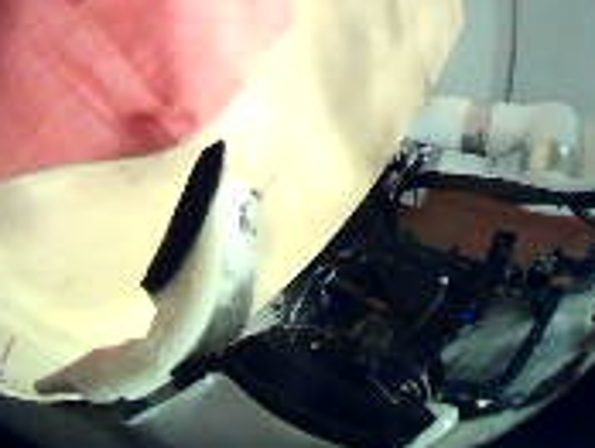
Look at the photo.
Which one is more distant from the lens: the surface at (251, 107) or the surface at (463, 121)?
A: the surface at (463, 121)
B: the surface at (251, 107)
A
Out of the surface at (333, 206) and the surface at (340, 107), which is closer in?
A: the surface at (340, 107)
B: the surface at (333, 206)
A
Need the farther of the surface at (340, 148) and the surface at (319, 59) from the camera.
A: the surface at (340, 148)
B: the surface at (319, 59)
A
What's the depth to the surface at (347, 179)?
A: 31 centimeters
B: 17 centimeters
A
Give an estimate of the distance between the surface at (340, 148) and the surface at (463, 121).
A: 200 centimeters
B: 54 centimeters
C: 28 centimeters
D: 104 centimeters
C
